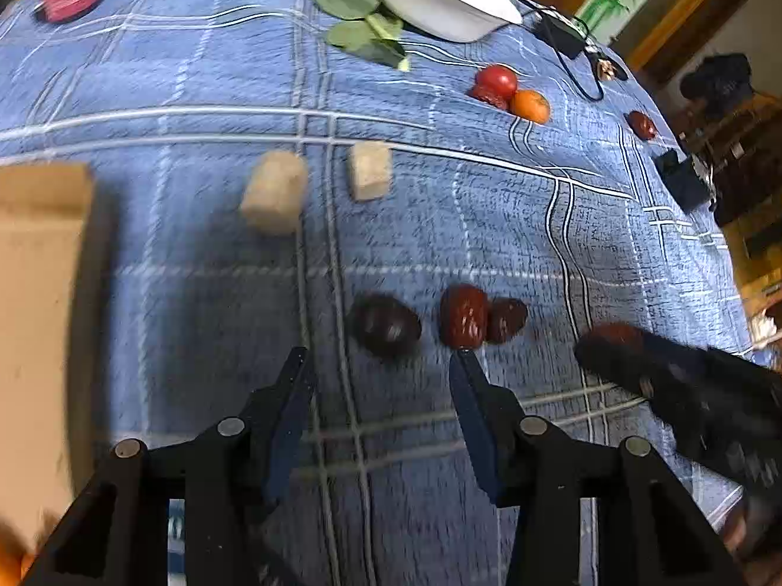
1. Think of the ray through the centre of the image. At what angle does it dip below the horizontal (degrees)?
63°.
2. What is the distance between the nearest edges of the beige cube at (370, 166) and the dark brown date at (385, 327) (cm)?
4.8 centimetres.
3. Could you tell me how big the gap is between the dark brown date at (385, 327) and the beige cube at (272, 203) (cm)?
3.9 centimetres.
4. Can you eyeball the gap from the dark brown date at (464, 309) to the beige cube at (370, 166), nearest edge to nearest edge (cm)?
5.3 centimetres.
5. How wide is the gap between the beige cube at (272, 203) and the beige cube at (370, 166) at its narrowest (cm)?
2.1 centimetres.
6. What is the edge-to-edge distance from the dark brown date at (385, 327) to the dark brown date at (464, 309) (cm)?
1.5 centimetres.
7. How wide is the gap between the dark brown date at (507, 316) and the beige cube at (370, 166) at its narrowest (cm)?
7.1 centimetres.
